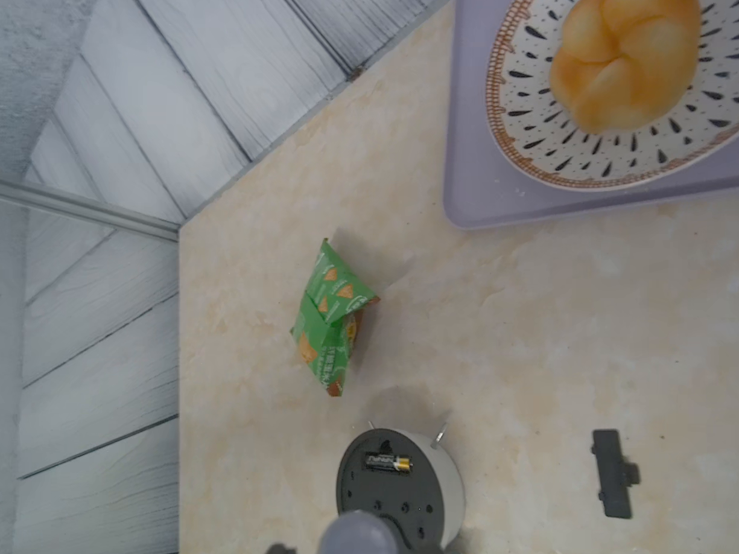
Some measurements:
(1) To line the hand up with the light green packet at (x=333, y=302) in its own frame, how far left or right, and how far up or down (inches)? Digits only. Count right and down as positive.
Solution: -1.0, 3.4
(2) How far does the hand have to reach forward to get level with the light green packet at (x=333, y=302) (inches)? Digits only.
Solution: 12.6
